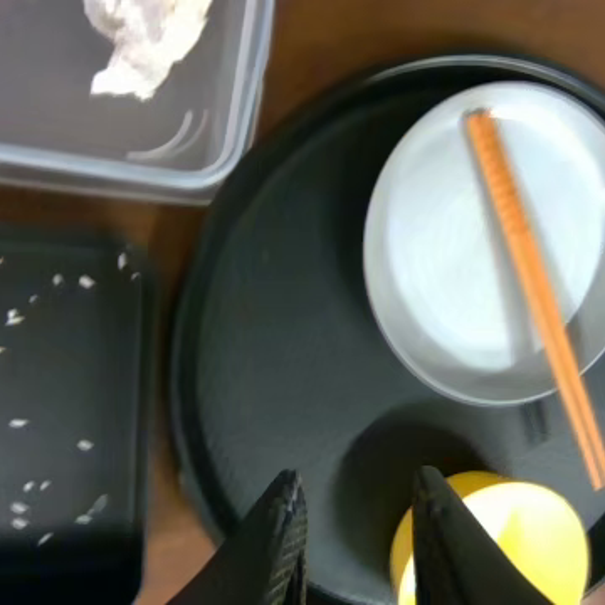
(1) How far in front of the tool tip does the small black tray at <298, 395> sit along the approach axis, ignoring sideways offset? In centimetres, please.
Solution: 18.8 centimetres
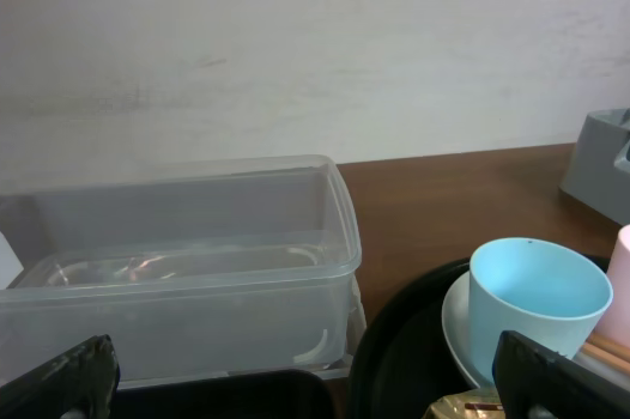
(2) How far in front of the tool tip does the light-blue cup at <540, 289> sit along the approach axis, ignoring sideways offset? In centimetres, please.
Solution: 14.8 centimetres
